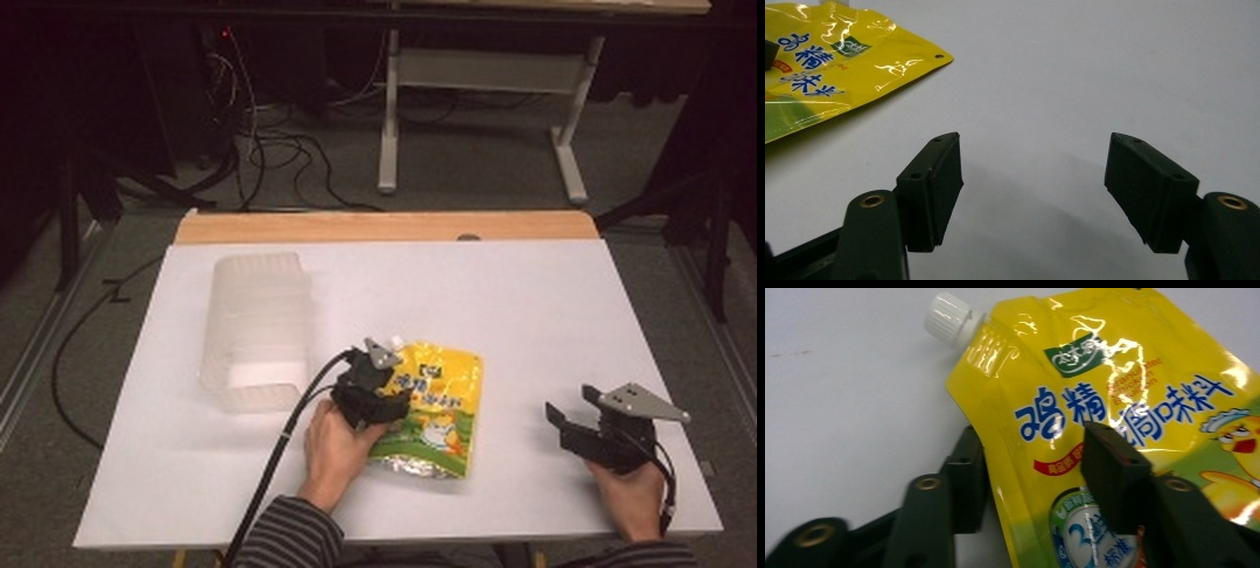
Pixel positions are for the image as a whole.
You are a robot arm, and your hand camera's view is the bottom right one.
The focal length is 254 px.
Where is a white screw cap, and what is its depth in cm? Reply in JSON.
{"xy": [949, 317], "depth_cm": 11.1}
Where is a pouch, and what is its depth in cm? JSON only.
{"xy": [1115, 405], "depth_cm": 11.9}
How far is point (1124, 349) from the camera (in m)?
0.130
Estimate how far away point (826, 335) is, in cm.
13.7
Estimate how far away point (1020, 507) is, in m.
0.092
